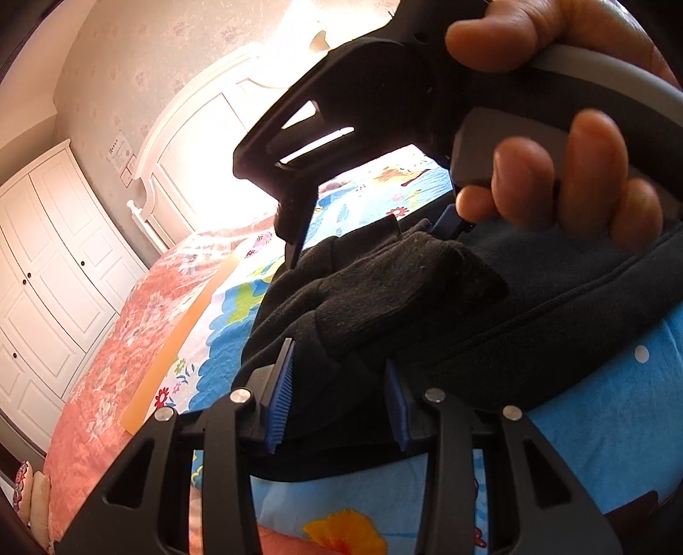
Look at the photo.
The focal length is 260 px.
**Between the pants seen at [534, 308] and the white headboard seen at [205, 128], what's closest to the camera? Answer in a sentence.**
Pretty sure it's the pants.

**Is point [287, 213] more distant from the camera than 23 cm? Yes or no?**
No

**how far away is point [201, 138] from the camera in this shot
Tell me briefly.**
Approximately 87.9 cm.

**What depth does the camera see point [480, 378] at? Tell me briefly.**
About 10.5 cm.

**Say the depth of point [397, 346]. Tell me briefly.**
Somewhere near 9.6 cm.

